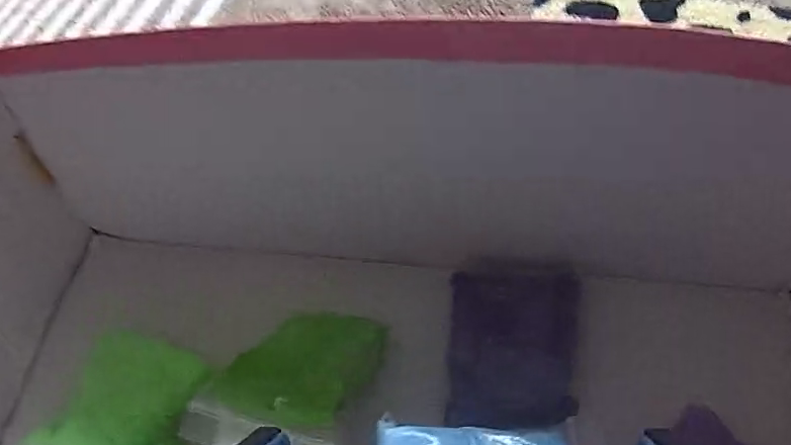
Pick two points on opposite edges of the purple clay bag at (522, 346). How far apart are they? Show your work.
Real size ≈ 4.1 cm
Endpoints: (447, 343), (577, 349)
Size in pixels = √((577 − 447)² + (349 − 343)²) = 130 px
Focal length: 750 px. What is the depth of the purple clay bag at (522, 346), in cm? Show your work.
Depth = focal length × real size ÷ size in pixels = 750 × 4.1 ÷ 130 = 23.7 cm
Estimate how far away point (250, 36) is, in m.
0.188
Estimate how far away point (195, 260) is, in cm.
27.4
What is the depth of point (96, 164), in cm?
24.4
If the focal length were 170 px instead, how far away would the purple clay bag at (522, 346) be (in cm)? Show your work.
Depth = focal length × real size ÷ size in pixels = 170 × 4.1 ÷ 130 = 5.4 cm
